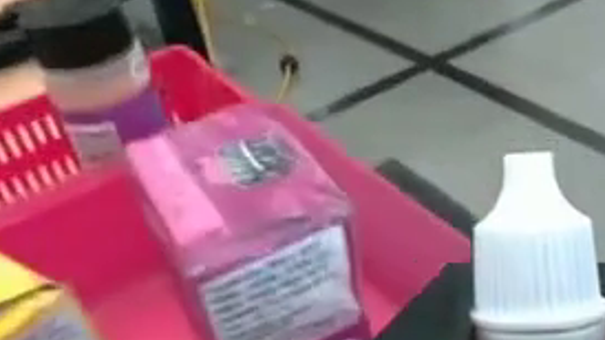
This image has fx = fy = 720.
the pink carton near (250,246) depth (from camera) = 17.2 cm
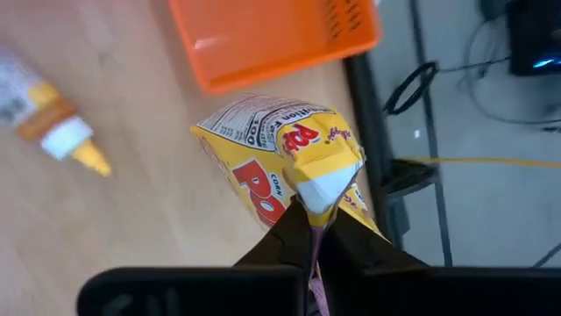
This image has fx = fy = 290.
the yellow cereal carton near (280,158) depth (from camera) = 9.7 cm
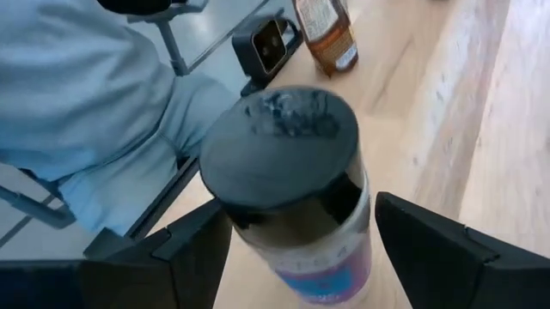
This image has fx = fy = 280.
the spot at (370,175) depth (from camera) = 18.6 cm
